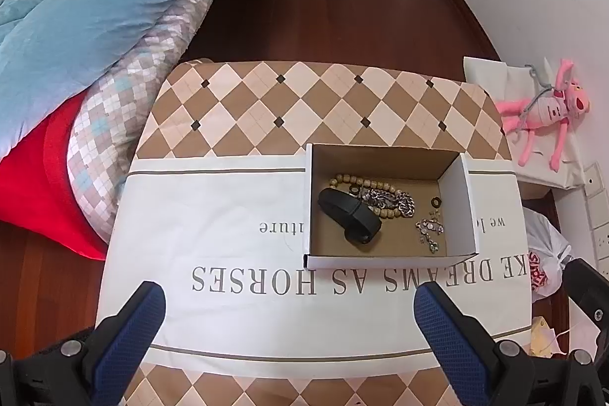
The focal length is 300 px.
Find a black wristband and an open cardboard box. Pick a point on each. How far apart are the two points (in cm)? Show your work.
Black wristband: pixel (348, 215), depth ~ 31.1 cm
Open cardboard box: pixel (467, 205), depth ~ 28.9 cm
Offset across the image ~ 13.2 cm
Depth offset = 31.1 - 28.9 = 2.2 cm
Straight-line distance = sqrt(offset across the image**2 + depth offset**2) = sqrt(13.2**2 + 2.2**2) = 13.4 cm
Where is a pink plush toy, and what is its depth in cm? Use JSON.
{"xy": [543, 111], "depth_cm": 62.0}
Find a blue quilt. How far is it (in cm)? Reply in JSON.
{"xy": [78, 7], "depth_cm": 34.5}
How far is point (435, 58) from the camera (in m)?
1.084
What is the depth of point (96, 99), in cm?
41.1
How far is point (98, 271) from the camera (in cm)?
79.7
